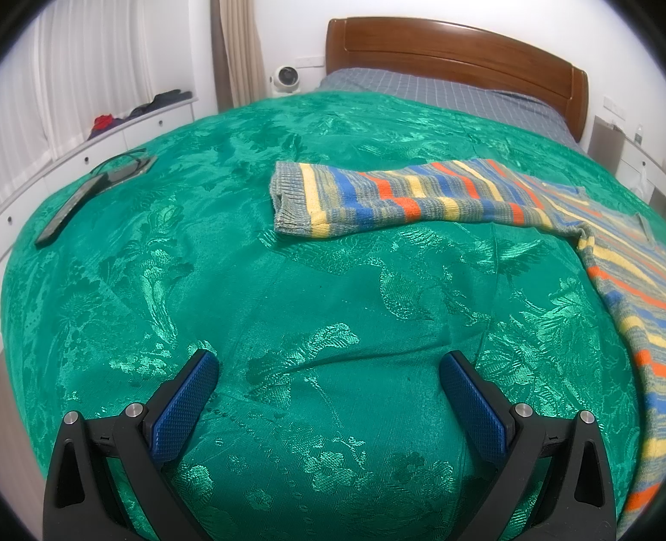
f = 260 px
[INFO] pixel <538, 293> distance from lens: 11.1 centimetres.
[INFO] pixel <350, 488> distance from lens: 6.3 centimetres.
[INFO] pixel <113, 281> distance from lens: 11.8 centimetres.
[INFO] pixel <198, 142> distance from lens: 33.1 centimetres.
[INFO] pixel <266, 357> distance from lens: 9.8 centimetres.
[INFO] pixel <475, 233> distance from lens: 14.7 centimetres.
